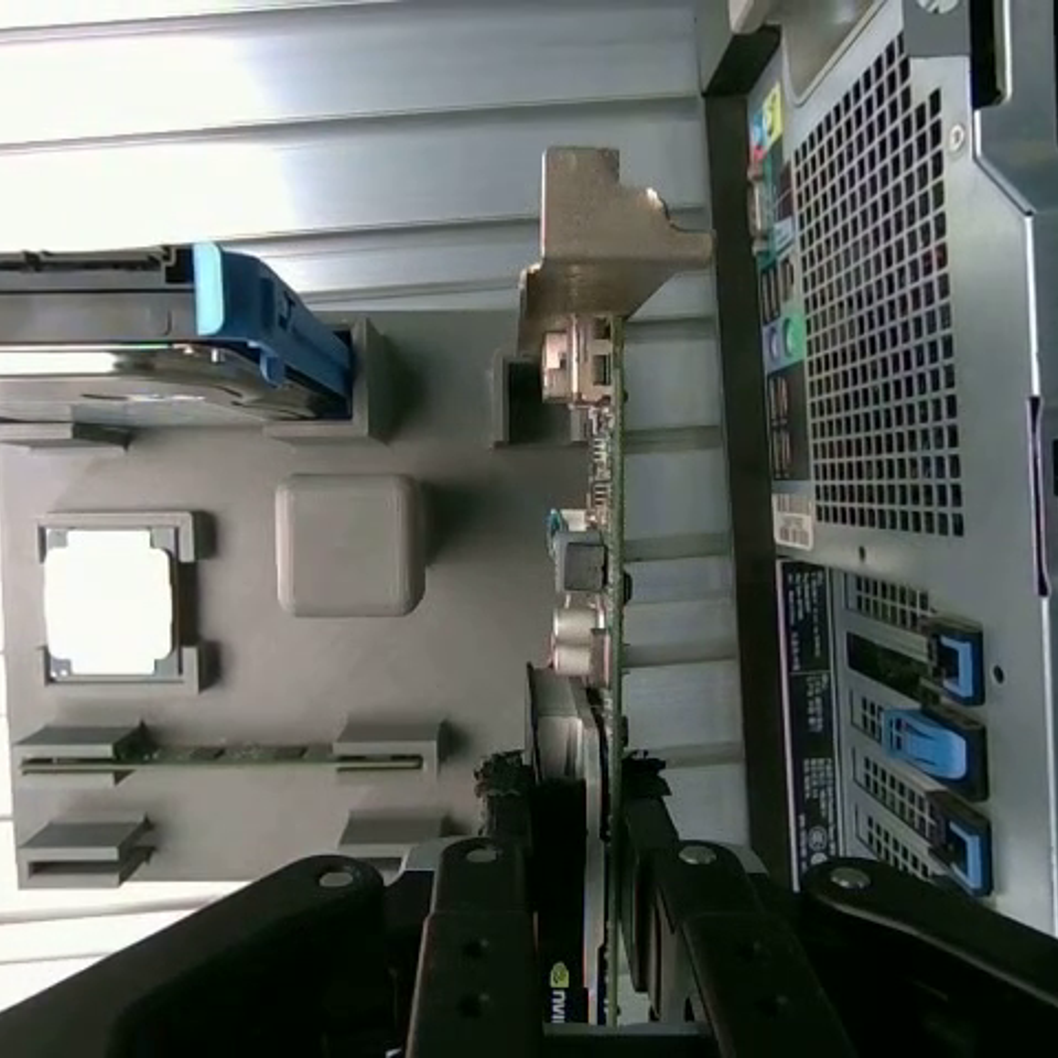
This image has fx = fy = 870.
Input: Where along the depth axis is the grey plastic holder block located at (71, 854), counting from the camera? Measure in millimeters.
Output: about 294 mm
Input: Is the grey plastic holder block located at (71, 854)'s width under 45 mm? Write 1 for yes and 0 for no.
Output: 1
